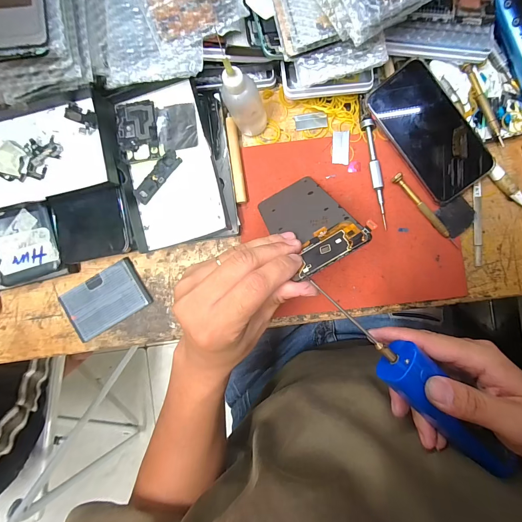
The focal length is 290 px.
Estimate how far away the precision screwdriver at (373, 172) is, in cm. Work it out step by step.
Edge pixels: (366, 116), (385, 229)
Physical size across the view ≈ 13.2 cm
Size in pixels = √((385 − 366)² + (229 − 116)²) = 115 px
Distance = focal length × physical size ÷ size in pixels = 290 × 13.2 ÷ 115 = 33.3 cm
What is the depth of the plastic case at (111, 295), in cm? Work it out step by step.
Edge pixels: (69, 321), (141, 278)
Physical size across the view ≈ 9.8 cm
Size in pixels = √((141 − 69)² + (321 − 278)²) = 84 px
Distance = focal length × physical size ÷ size in pixels = 290 × 9.8 ÷ 84 = 33.8 cm
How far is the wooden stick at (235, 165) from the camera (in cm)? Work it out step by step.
Edge pixels: (230, 117), (242, 204)
Physical size across the view ≈ 10.1 cm
Size in pixels = √((242 − 230)² + (204 − 117)²) = 88 px
Distance = focal length × physical size ÷ size in pixels = 290 × 10.1 ÷ 88 = 33.3 cm
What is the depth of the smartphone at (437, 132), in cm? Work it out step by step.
Edge pixels: (389, 77), (470, 187)
Physical size across the view ≈ 15.1 cm
Size in pixels = √((470 − 389)² + (187 − 77)²) = 137 px
Distance = focal length × physical size ÷ size in pixels = 290 × 15.1 ÷ 137 = 32.0 cm
